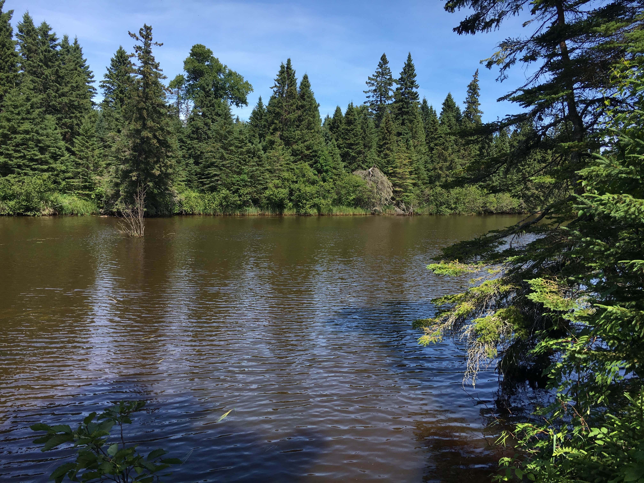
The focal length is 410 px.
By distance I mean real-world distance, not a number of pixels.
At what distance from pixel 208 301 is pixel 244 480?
8.39 metres

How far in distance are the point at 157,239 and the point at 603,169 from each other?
84.1 feet

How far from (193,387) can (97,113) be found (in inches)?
2439

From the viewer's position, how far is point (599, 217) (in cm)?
471

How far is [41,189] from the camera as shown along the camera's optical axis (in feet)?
125

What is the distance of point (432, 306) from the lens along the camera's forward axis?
12383 mm

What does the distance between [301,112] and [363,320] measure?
54514 millimetres

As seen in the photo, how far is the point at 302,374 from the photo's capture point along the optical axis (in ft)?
25.1

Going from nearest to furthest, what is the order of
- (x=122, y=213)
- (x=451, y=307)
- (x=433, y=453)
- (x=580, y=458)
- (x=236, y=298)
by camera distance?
(x=580, y=458) < (x=433, y=453) < (x=451, y=307) < (x=236, y=298) < (x=122, y=213)

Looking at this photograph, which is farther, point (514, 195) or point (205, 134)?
point (205, 134)

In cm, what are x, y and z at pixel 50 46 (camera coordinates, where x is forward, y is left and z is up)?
(5531, 3668, 2633)

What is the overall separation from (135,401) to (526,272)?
5637 mm

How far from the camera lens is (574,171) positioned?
18.8ft

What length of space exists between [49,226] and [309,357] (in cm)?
2972

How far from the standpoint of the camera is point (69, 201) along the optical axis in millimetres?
40531

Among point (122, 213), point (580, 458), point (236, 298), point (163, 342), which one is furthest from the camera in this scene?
point (122, 213)

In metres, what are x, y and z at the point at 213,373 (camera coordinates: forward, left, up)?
(7.55, 2.00, -2.44)

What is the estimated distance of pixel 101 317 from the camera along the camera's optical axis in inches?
423

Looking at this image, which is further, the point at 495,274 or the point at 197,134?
the point at 197,134

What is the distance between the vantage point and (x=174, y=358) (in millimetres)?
8219

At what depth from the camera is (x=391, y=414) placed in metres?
6.29

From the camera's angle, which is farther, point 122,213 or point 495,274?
point 122,213

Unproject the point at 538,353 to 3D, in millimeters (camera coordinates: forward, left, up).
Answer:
(6387, -3382, -1748)
